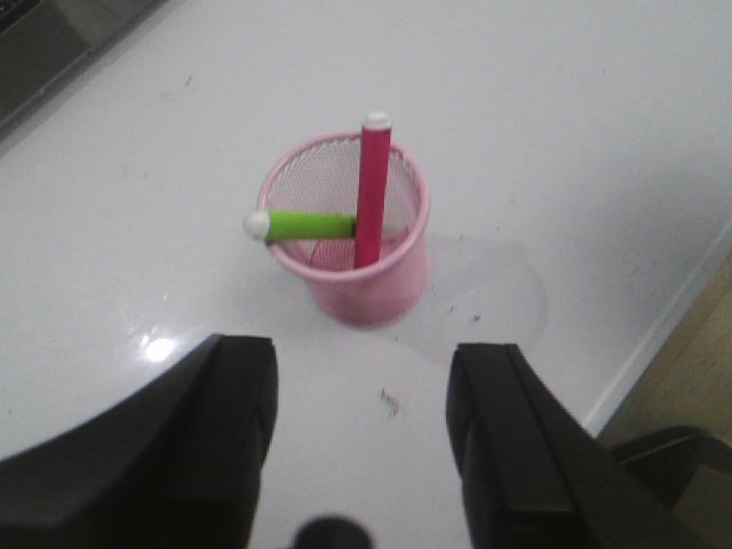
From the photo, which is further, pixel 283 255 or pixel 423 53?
pixel 423 53

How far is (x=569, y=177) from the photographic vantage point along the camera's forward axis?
1.247 ft

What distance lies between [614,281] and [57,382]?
36.6 centimetres

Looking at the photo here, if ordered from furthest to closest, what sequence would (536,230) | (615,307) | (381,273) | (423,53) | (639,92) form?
(423,53) > (639,92) > (536,230) > (615,307) > (381,273)

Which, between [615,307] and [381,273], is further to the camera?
[615,307]

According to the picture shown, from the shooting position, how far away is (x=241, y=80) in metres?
0.46

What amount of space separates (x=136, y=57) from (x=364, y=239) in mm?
304

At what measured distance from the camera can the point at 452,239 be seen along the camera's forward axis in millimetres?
375

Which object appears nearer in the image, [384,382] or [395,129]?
[384,382]

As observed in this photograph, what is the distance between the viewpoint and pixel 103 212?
426mm

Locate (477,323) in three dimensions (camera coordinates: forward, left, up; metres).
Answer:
(0.350, -0.069, -0.046)

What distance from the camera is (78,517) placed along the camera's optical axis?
0.06 m

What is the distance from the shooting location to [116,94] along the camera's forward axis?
47.1 centimetres

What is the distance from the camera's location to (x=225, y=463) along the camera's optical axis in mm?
79

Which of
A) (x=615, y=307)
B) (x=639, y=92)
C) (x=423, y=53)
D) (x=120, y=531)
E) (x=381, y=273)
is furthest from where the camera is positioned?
(x=423, y=53)

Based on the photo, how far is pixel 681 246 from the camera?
35.1cm

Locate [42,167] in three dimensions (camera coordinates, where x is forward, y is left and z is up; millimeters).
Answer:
(452, 259, 65)

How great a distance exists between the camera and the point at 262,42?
0.47 m

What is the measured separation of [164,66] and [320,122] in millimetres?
155

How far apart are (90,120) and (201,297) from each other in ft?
0.64

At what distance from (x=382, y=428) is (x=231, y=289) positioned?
13.8 centimetres

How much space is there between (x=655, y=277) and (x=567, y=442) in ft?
0.99

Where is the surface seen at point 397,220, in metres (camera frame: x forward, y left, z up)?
(0.324, -0.018, 0.017)
